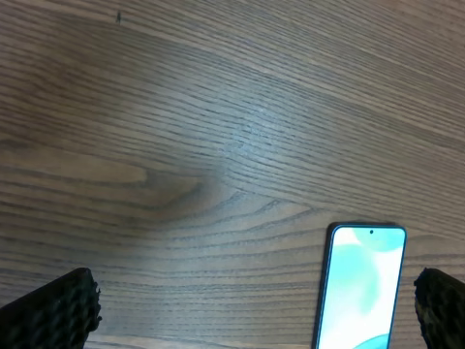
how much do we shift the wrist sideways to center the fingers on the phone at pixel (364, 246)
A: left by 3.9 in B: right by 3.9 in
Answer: B
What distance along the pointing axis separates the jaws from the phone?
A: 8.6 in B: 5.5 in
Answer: B
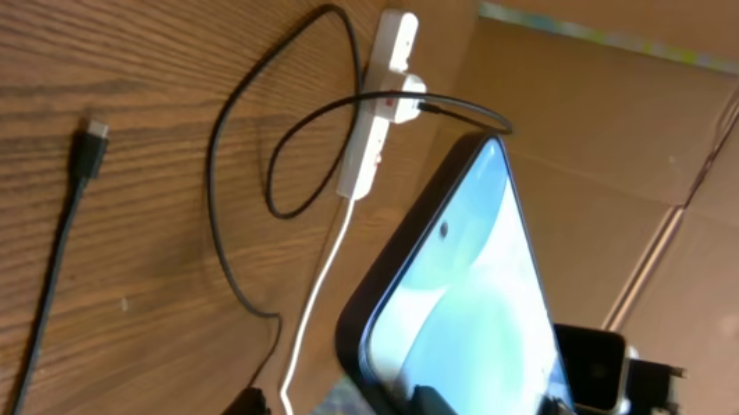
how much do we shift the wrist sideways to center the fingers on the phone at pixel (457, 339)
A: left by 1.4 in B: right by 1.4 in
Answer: B
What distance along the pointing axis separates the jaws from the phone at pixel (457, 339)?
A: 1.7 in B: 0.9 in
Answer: B
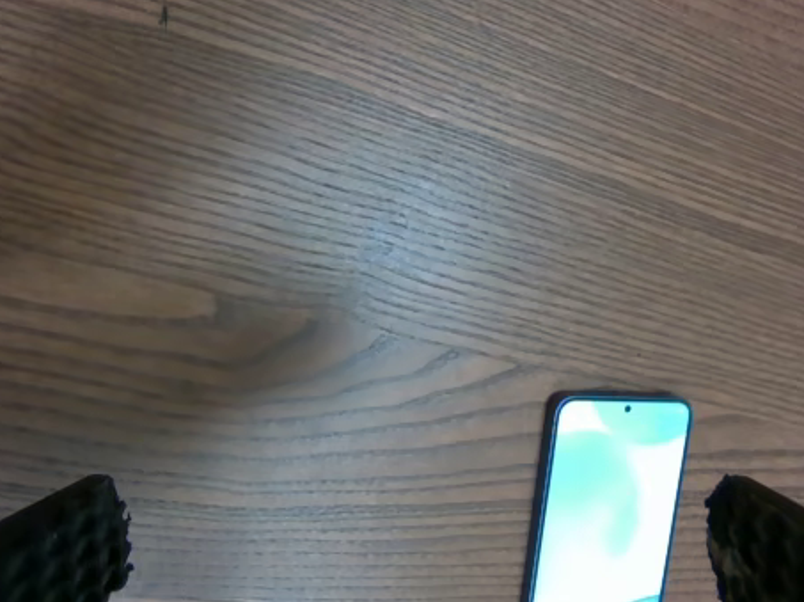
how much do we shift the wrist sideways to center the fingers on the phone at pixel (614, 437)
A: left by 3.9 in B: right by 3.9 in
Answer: B
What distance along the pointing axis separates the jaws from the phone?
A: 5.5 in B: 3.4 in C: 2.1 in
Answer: A
